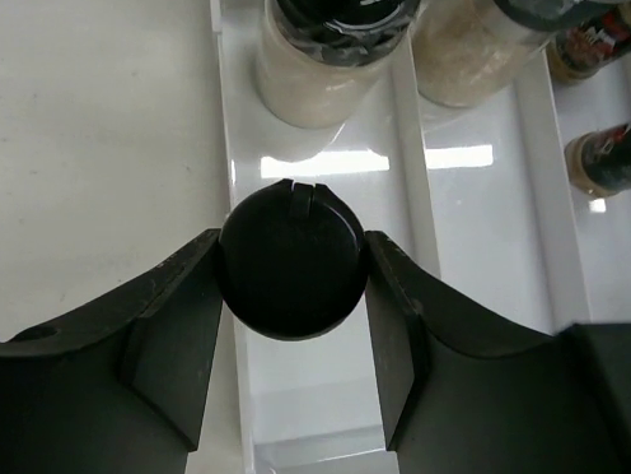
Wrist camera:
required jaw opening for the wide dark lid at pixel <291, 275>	1.5 inches
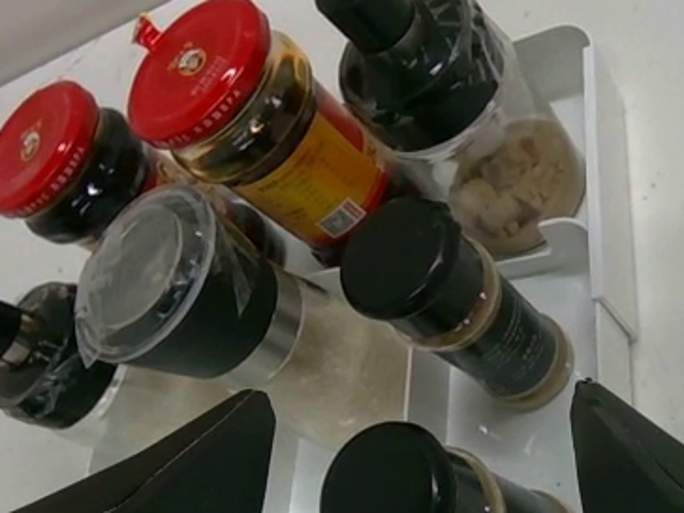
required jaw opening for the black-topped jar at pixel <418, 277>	1.4 inches
